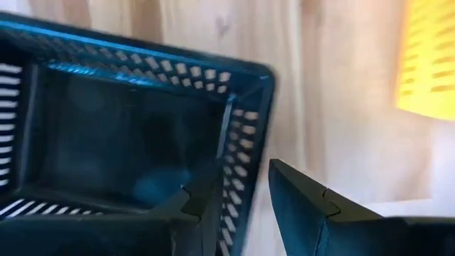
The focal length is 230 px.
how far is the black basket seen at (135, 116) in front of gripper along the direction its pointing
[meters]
roughly 0.044m

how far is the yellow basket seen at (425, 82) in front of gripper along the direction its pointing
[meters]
roughly 0.033m

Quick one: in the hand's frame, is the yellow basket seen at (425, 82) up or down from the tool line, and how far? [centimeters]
up by 3.7cm

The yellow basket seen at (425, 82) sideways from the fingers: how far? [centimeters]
right by 10.0cm

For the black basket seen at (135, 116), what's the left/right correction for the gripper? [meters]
left by 0.070m

